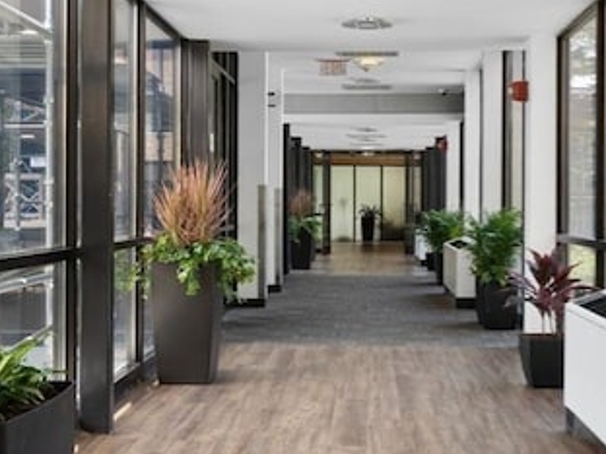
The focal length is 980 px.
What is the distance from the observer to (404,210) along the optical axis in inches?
1048

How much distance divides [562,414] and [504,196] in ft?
15.1

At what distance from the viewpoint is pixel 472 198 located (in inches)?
442

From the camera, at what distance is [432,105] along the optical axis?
14.0 m

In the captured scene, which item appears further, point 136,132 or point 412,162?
point 412,162

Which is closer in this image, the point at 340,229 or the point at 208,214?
the point at 208,214

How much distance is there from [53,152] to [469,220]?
4.72 m

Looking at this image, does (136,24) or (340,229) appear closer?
(136,24)

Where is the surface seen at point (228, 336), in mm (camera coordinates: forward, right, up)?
(8672, -654, -962)

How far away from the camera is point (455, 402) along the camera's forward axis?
5880 millimetres

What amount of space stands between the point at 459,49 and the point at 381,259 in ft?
36.5

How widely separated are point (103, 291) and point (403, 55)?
5.52 meters

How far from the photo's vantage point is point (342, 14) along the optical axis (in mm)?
7155

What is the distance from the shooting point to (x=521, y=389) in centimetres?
632

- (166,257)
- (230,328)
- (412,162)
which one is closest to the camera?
(166,257)

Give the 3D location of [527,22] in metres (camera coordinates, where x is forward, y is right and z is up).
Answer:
(7.24, 1.67, 1.53)

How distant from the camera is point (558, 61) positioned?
7.66m

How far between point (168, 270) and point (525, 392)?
2.42m

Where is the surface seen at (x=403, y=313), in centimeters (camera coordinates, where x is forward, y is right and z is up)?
(1032, 105, -91)

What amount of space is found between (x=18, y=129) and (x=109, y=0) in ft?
3.06

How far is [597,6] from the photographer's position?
6474 mm

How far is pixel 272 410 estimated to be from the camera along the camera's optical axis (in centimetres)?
569

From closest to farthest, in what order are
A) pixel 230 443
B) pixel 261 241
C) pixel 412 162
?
pixel 230 443
pixel 261 241
pixel 412 162
